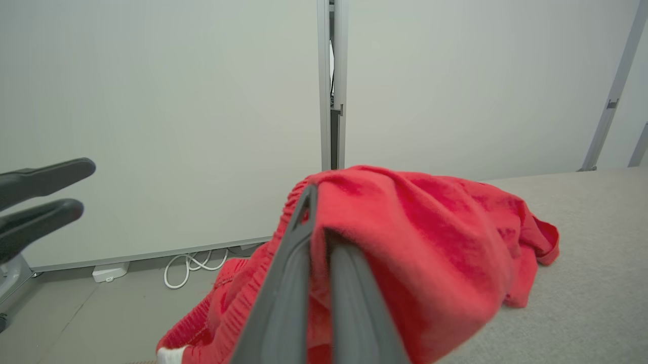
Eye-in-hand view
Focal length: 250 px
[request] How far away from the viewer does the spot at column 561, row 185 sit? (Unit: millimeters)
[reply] Approx. 490 mm.
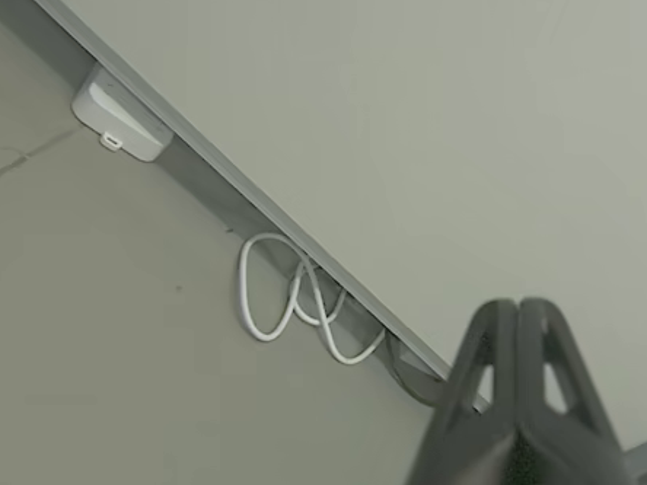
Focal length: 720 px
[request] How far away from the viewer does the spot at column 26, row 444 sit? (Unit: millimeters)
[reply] Approx. 611 mm.
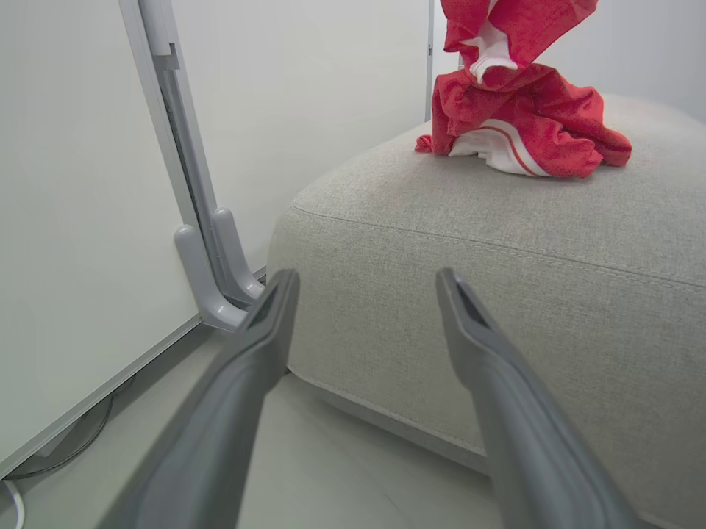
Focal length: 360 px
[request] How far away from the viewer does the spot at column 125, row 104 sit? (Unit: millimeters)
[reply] Approx. 487 mm.
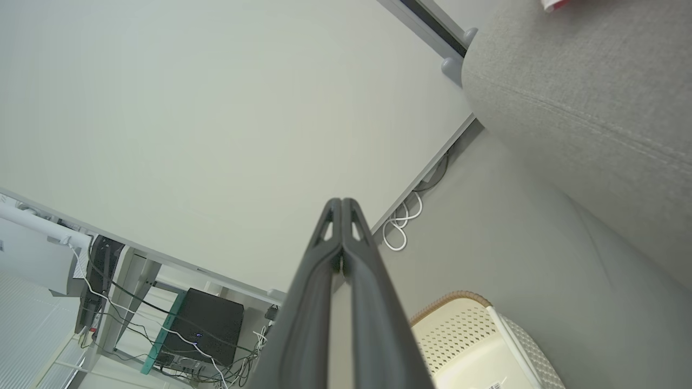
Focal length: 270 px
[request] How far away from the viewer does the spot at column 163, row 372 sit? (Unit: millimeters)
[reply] Approx. 1700 mm.
